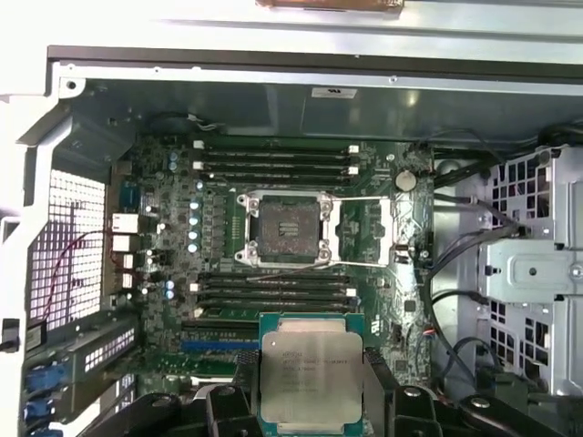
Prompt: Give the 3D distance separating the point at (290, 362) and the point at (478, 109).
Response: approx 21.8 cm

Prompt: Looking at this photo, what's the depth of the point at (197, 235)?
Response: It's roughly 34.6 cm from the lens.

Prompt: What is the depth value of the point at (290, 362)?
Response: It's 15.1 cm away.

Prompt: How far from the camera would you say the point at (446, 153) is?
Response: Roughly 37.4 cm.

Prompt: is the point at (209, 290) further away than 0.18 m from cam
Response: yes

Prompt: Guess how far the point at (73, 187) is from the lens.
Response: 27.1 cm.

